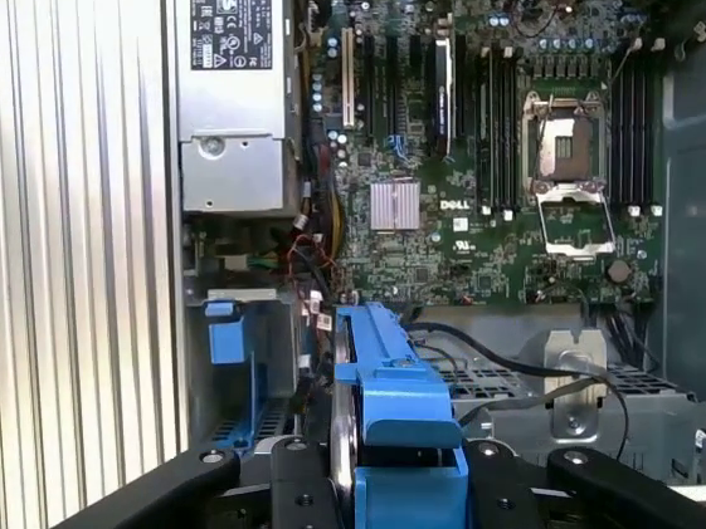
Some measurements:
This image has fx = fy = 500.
closest to cam between the spot at pixel (424,465) and the spot at pixel (506,1)?
The spot at pixel (424,465)
Checking: how far is the board at (487,184) from my camera right now?
18.3 in
Where along the depth axis is the spot at pixel (215,391), counting from the camera?
15.2 in
What depth does the camera see the spot at pixel (543,415) at?
15.4 in
What's the length of the vector from the board at (487,184) to the spot at pixel (131,33)?
14.8 in
